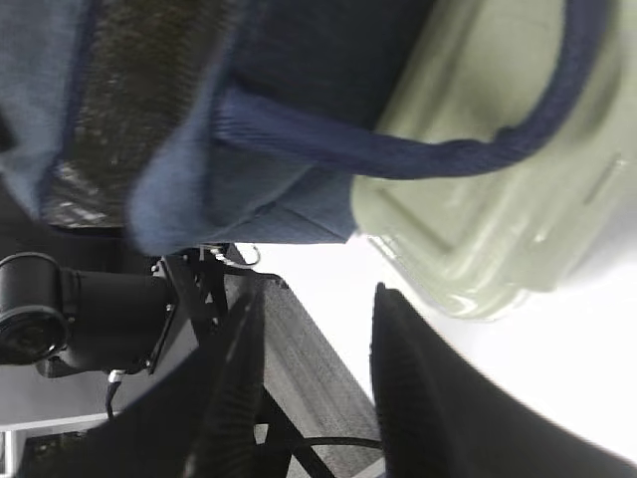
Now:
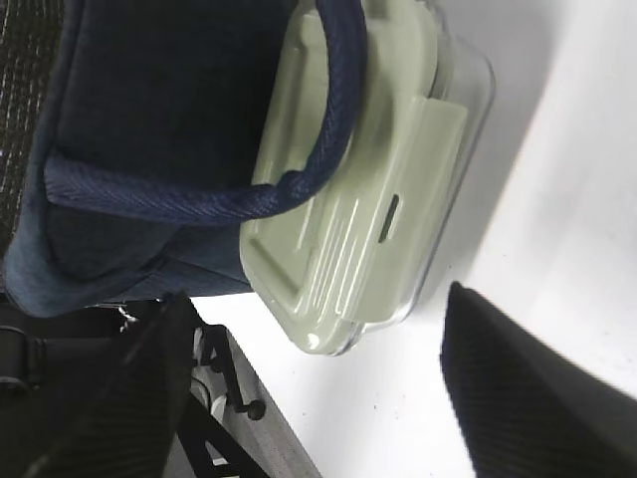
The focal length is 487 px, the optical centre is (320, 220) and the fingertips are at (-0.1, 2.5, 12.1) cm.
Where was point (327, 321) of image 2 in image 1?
[492, 286]
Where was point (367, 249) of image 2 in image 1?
[568, 209]
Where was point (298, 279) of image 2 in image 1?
[451, 238]
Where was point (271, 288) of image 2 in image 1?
[408, 244]
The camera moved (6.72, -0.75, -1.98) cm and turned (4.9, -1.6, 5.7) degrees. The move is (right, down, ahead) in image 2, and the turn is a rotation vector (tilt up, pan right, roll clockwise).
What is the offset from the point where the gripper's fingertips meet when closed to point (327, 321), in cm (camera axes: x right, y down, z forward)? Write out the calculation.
In image 1: (492, 286)
Lens distortion: small
Corrected for the turn = (492, 286) rotated by (-4.9, 1.6, -5.7) degrees = (518, 311)
Shift in x = 518 - 327 = 191 px
Pixels from centre = 518 - 320 = 198 px
Depth = (focal length · move right - pixels from centre · move ahead) / shift = (487 · 6.72 - 198 · (-1.98)) / 191 = (3272.64 - (-392.04)) / 191 = 3664.68 / 191 = 19.2 cm
Right of the camera = (x - centre x) · depth / focal length = (327 - 320) · 19.2 / 487 = 0.3 cm
Down from the camera = (y - centre y) · depth / focal length = (321 - 220) · 19.2 / 487 = 4.0 cm
From the fingertips = (right, down, depth) - fingertips = (0.3, 4.0, 19.2) - (-0.1, 2.5, 12.1) = (0.4, 1.5, 7.1) cm
If I closed now, would that point be between the fingertips? no
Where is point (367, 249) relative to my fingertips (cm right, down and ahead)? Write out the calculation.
In image 1: (568, 209)
Lens distortion: small
Corrected for the turn = (568, 209) rotated by (-4.9, 1.6, -5.7) degrees = (585, 225)
Shift in x = 585 - 367 = 218 px
Pixels from centre = 585 - 320 = 265 px
Depth = (focal length · move right - pixels from centre · move ahead) / shift = (487 · 6.72 - 265 · (-1.98)) / 218 = (3272.64 - (-524.7)) / 218 = 3797.34 / 218 = 17.4 cm
Right of the camera = (x - centre x) · depth / focal length = (367 - 320) · 17.4 / 487 = 1.7 cm
Down from the camera = (y - centre y) · depth / focal length = (249 - 220) · 17.4 / 487 = 1.0 cm
From the fingertips = (right, down, depth) - fingertips = (1.7, 1.0, 17.4) - (-0.1, 2.5, 12.1) = (1.8, -1.5, 5.3) cm
If I closed now, would that point be between the fingertips? no
